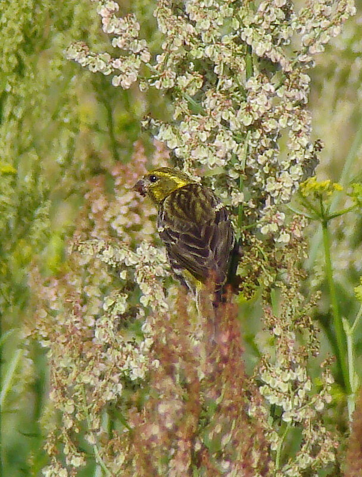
To grasp the green stem near (336,308), what opening width is needed in mm? 4 mm
Find the depth of the green stem near (336,308). [mm] 829 mm
